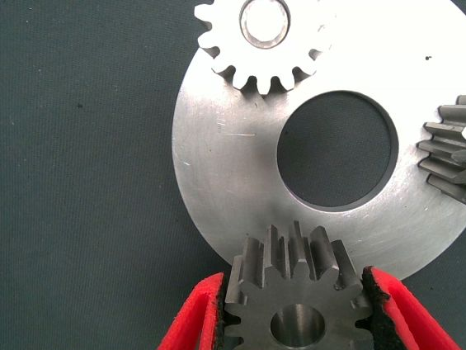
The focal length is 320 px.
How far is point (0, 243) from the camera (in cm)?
15.0
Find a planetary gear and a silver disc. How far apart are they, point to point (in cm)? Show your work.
Planetary gear: at (265, 37), depth ≈ 9.6 cm
Silver disc: at (407, 54), depth ≈ 12.2 cm
Difference in the image plane ≈ 5.6 cm
Depth difference = 12.2 - 9.6 = 2.6 cm
Straight-line distance = √(difference in the image plane² + depth difference²) = √(5.6² + 2.6²) = 6.2 cm
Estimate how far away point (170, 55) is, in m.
0.127
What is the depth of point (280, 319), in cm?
9.5
